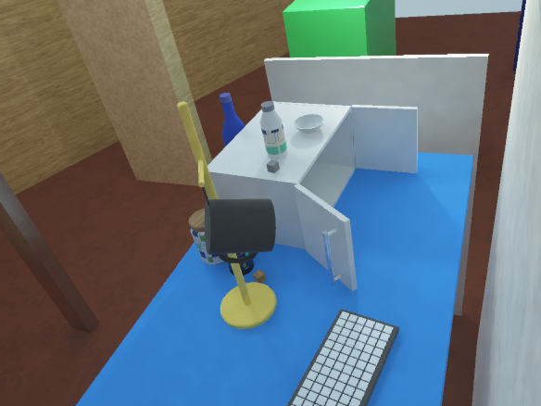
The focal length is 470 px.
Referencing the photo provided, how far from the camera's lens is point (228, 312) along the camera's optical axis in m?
1.044

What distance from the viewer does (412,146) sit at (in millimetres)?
1289

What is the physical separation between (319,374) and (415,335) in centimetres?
21.3

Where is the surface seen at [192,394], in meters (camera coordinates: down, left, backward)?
(0.375, 0.153, -0.916)

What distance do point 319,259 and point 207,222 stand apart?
42.6 cm

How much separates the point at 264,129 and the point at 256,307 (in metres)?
0.411

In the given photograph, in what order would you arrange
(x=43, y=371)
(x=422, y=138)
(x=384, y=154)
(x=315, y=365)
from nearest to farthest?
(x=315, y=365) → (x=384, y=154) → (x=422, y=138) → (x=43, y=371)

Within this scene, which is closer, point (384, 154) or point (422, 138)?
point (384, 154)

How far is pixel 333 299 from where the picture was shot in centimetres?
103.4

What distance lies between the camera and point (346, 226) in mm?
926

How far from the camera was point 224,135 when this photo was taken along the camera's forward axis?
4.355 feet

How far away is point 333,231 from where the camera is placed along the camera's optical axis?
0.952m

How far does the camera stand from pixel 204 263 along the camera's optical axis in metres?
1.209

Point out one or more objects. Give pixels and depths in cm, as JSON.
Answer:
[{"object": "mug", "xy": [239, 227], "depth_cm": 74.5}, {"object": "bottle", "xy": [272, 132], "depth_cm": 110.0}, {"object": "bowl", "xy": [308, 122], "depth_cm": 125.2}]

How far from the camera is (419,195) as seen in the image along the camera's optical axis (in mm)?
1263

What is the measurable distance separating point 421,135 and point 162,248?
68.01 inches

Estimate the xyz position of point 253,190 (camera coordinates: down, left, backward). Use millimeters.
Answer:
(-30, 41, -1130)

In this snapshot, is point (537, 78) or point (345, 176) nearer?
point (537, 78)
